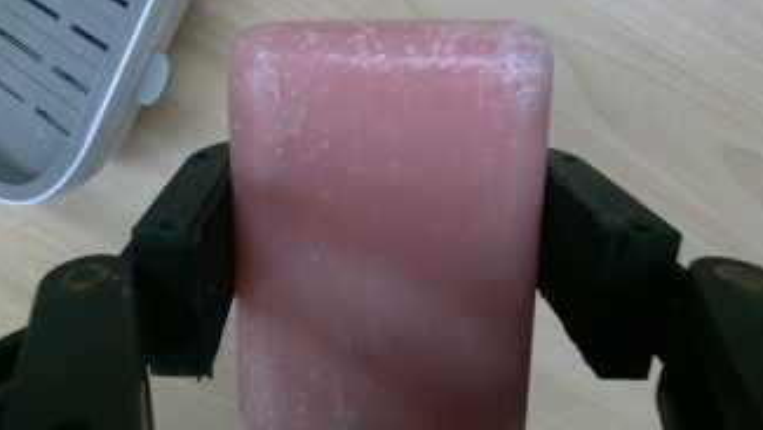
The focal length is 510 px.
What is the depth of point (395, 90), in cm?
7.6
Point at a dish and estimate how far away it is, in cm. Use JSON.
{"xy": [41, 31], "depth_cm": 18.3}
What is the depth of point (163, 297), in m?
0.07
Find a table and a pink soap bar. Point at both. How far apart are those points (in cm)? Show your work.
Table: at (665, 8), depth ≈ 19.6 cm
Pink soap bar: at (393, 219), depth ≈ 8.0 cm
Offset in the image plane ≈ 13.5 cm
Depth offset = 19.6 - 8.0 = 11.6 cm
Distance = √(offset in the image plane² + depth offset²) = √(13.5² + 11.6²) = 17.8 cm
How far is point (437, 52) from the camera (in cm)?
7.5
